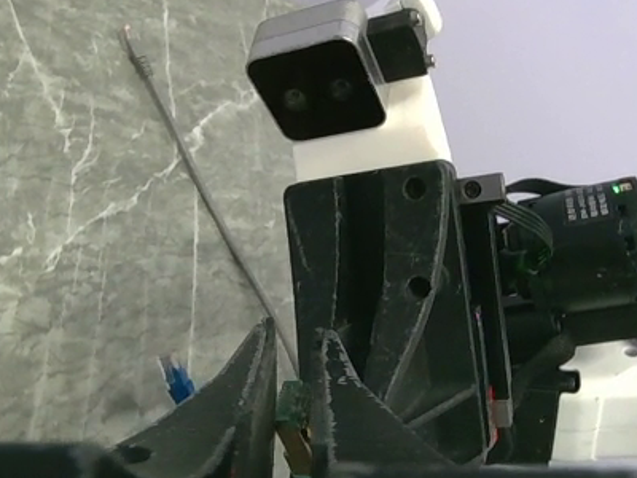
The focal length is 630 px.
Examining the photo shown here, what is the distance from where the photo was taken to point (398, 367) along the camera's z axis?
0.17 meters

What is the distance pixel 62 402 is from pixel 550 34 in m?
0.70

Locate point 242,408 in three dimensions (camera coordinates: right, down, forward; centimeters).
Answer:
(-1.1, 2.5, 9.2)

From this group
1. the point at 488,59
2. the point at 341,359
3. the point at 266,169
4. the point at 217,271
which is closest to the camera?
the point at 341,359

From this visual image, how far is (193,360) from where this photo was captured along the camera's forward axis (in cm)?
42.6

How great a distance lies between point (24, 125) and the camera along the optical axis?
39.0 centimetres

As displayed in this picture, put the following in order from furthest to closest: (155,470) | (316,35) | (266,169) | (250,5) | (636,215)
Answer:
(250,5)
(266,169)
(636,215)
(316,35)
(155,470)

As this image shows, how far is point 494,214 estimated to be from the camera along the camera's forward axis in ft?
0.73

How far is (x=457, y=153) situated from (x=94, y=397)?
600 millimetres

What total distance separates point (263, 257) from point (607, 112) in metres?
0.46

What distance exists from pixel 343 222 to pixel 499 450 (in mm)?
98

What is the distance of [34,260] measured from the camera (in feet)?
1.17

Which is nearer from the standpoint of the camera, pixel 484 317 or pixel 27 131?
pixel 484 317

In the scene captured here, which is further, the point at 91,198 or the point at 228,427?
the point at 91,198

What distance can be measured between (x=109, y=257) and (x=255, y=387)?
1.072 feet

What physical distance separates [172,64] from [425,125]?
38.2 cm

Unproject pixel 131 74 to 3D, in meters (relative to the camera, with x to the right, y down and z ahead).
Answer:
(-0.148, -0.130, 0.499)

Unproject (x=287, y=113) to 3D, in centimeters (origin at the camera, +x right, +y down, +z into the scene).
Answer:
(-1.1, -4.6, 23.2)

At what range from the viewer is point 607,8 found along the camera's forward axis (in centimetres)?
73.9

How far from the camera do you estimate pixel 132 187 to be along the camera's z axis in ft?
1.47

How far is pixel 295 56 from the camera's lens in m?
0.21

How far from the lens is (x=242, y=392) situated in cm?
9.9

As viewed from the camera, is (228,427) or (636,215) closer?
(228,427)
